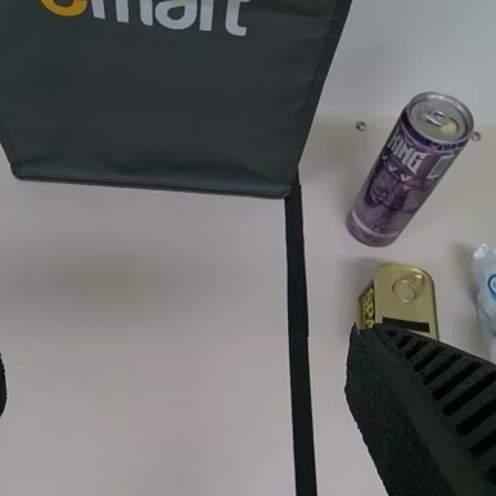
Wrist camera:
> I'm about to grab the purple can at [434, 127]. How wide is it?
0.054 metres
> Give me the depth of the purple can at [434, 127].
0.394 metres
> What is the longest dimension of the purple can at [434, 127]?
0.154 metres
